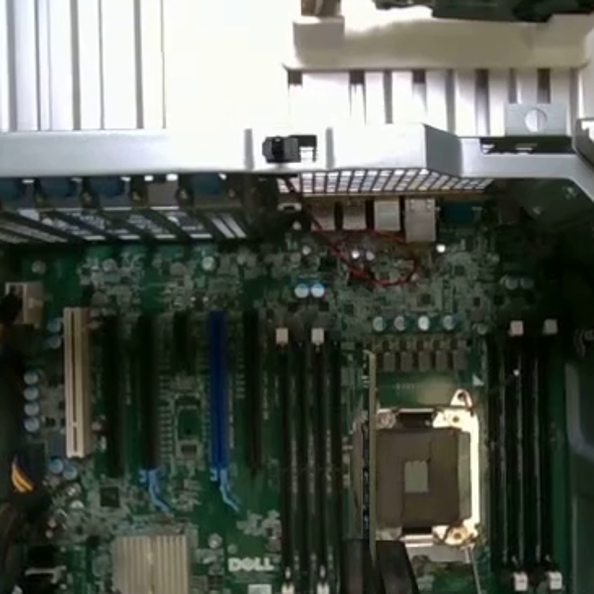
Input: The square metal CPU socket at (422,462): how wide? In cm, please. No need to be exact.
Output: Around 6 cm, I'd say.
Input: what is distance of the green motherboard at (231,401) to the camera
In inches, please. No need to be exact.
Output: Estimated at 15 in.
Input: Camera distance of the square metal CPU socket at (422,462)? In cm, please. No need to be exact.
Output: Around 38 cm.
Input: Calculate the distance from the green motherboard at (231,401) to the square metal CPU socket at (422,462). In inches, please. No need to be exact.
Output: approx 5 in
